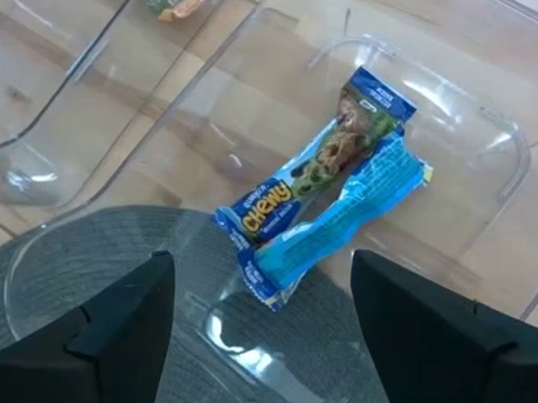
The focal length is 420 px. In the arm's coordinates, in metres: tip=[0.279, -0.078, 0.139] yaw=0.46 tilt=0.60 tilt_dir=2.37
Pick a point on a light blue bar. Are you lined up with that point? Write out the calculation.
Light blue bar: pixel (339, 217)
Going straight down, the gripper lands at: (307, 283)
Error right in the image ≈ 0.020 m
Error up in the image ≈ 0.034 m
Image right, in the arm's axes = (cos(yaw), sin(yaw)) = (cos(0.46), sin(0.46)) = (0.896, 0.444)
Image up, in the arm's axes = (-sin(yaw), cos(yaw)) = (-0.444, 0.896)
Move = error right * image right + error up * image up = 0.020 * (0.896, 0.444) + 0.034 * (-0.444, 0.896) = (0.003, 0.039) m
Goal = tip + move = (0.279, -0.078) + (0.003, 0.039) = (0.282, -0.039) m
Distance to move = sqrt(0.003^2 + 0.039^2) = 0.039 m
Lined up (within 0.02 m)? 0.039 >= 0.02, so no
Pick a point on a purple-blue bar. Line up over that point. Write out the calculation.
Purple-blue bar: pixel (320, 165)
Going straight down, the gripper lands at: (307, 283)
Error right in the image ≈ 0.010 m
Error up in the image ≈ 0.066 m
Image right, in the arm's axes = (cos(yaw), sin(yaw)) = (cos(0.46), sin(0.46)) = (0.896, 0.444)
Image up, in the arm's axes = (-sin(yaw), cos(yaw)) = (-0.444, 0.896)
Move = error right * image right + error up * image up = 0.010 * (0.896, 0.444) + 0.066 * (-0.444, 0.896) = (-0.020, 0.064) m
Goal = tip + move = (0.279, -0.078) + (-0.020, 0.064) = (0.259, -0.014) m
Distance to move = sqrt((-0.020)^2 + 0.064^2) = 0.067 m
Lined up to begin with (within 0.02 m)? 0.067 >= 0.02, so no
